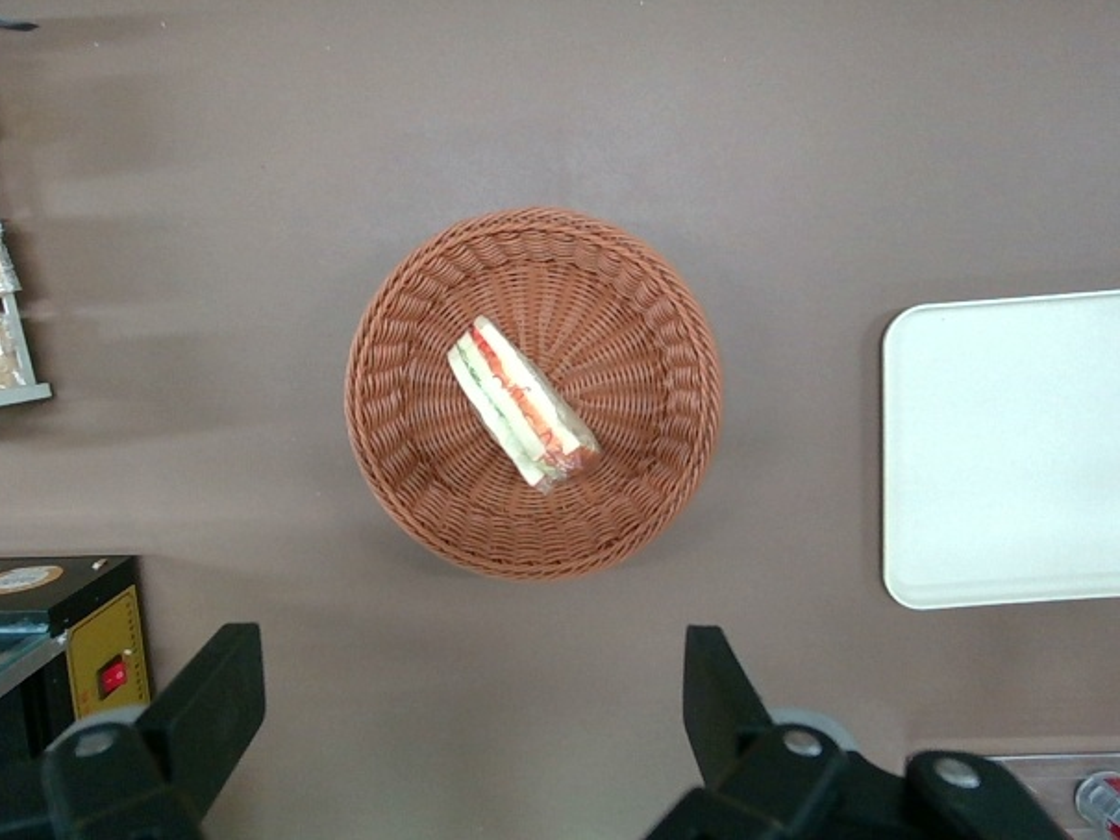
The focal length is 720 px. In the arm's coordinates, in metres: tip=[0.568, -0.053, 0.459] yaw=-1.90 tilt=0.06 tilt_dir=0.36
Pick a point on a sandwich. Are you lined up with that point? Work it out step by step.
Sandwich: at (519, 404)
Where the gripper would land: (531, 419)
Gap right in the image ≈ -0.009 m
Gap up in the image ≈ 0.010 m
Image right, in the arm's axes = (cos(yaw), sin(yaw)) = (cos(-1.90), sin(-1.90)) = (-0.323, -0.946)
Image up, in the arm's axes = (-sin(yaw), cos(yaw)) = (0.946, -0.323)
Move = gap right × image right + gap up × image up = -0.009 × (-0.323, -0.946) + 0.010 × (0.946, -0.323) = (0.012, 0.005) m
New position = tip + move = (0.568, -0.053) + (0.012, 0.005) = (0.580, -0.048) m
Length of the move = √(0.012² + 0.005²) = 0.013 m
Lined up (within 0.02 m)? 0.013 < 0.02, so yes
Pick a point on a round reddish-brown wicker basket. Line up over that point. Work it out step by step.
Round reddish-brown wicker basket: at (397, 452)
Where the gripper would land: (531, 419)
Gap right in the image ≈ -0.114 m
Gap up in the image ≈ -0.038 m
Image right, in the arm's axes = (cos(yaw), sin(yaw)) = (cos(-1.90), sin(-1.90)) = (-0.323, -0.946)
Image up, in the arm's axes = (-sin(yaw), cos(yaw)) = (0.946, -0.323)
Move = gap right × image right + gap up × image up = -0.114 × (-0.323, -0.946) + (-0.038) × (0.946, -0.323) = (0.001, 0.120) m
New position = tip + move = (0.568, -0.053) + (0.001, 0.120) = (0.569, 0.067) m
Length of the move = √(0.001² + 0.120²) = 0.120 m
Lined up before moving (within 0.02 m)? 0.120 ≥ 0.02, so no
